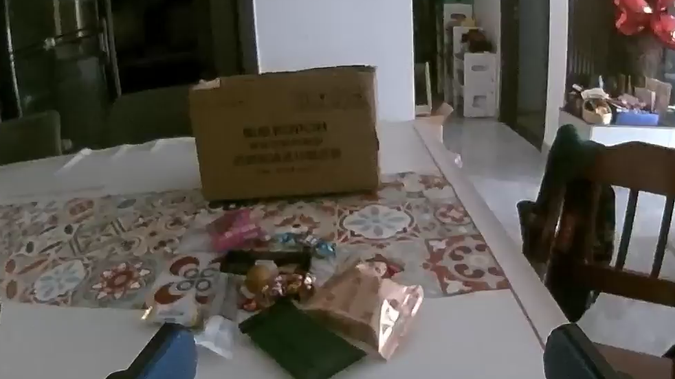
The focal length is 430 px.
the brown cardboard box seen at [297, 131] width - 153mm
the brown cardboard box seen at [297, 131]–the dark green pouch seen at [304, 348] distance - 286mm
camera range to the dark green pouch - 287mm
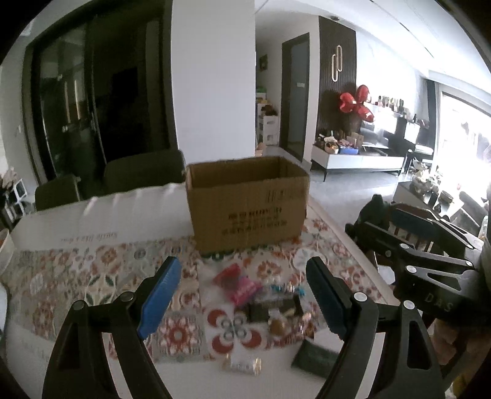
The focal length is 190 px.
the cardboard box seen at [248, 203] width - 224mm
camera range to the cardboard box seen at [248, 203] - 332mm
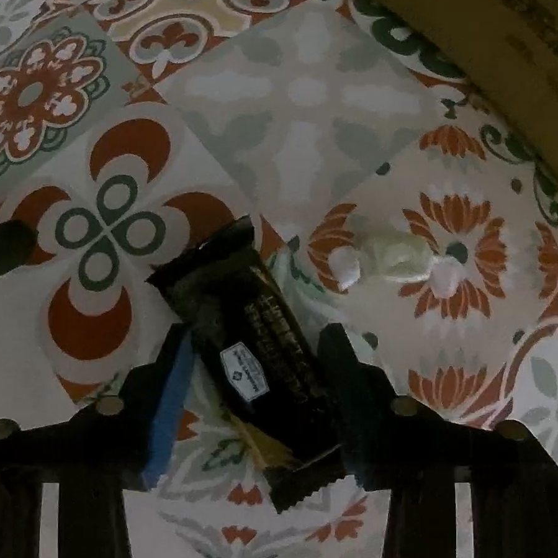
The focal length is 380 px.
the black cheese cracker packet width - 32mm
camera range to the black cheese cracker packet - 118mm
